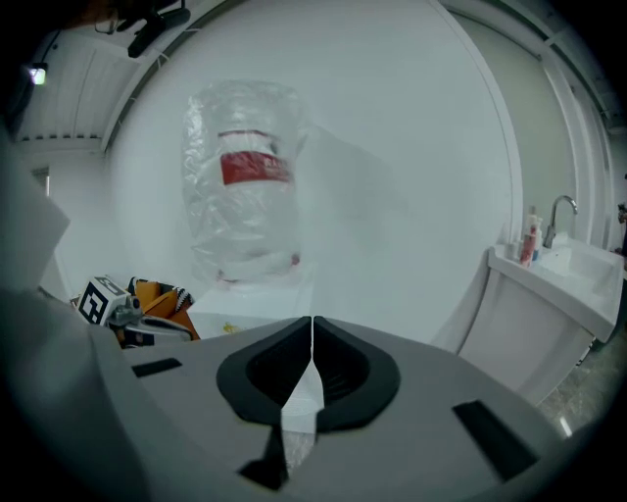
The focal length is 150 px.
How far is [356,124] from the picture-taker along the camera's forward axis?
1.231 feet

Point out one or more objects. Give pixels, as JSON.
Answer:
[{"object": "crinkled clear water bottle", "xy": [244, 175]}, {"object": "white sink cabinet", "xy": [549, 294]}]

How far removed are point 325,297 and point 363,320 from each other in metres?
0.178

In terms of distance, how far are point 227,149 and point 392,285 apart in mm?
584

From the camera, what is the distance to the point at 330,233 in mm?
473

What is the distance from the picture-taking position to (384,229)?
17.35 inches

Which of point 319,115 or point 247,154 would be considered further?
point 319,115

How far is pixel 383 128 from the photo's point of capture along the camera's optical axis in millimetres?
363

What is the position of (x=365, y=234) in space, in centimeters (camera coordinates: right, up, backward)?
(16.0, 4.3, -45.4)

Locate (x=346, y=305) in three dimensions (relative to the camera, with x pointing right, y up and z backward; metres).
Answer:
(0.115, -0.213, -0.524)

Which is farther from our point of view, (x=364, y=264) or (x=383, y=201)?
(x=364, y=264)

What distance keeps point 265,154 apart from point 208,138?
114 mm

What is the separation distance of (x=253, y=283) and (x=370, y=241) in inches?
14.26

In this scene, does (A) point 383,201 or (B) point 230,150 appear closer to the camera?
(B) point 230,150

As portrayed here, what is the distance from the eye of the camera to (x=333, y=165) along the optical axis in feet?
1.385

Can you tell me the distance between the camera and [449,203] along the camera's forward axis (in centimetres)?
37.8

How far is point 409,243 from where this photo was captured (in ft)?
1.430

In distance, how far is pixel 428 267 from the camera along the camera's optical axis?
1.441 feet
